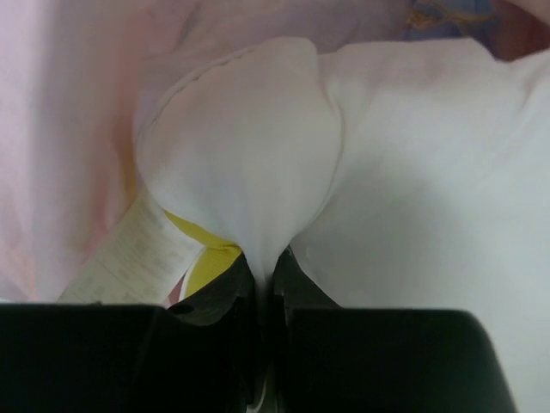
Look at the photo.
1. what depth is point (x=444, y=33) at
Approx. 8.7 in.
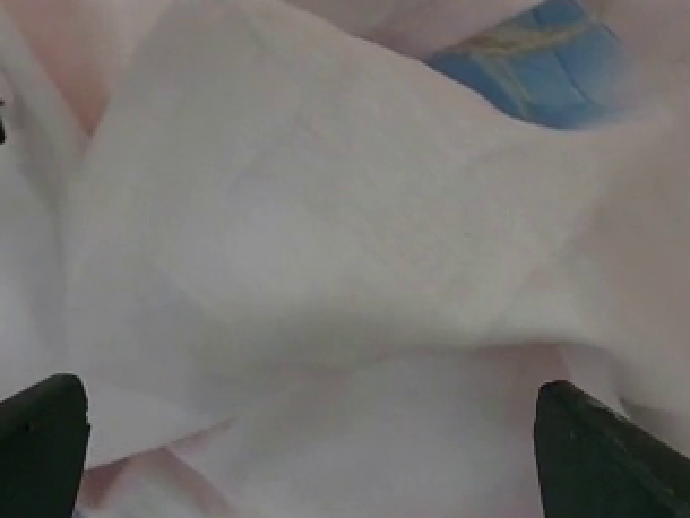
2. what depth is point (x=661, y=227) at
Approx. 7.4 in.
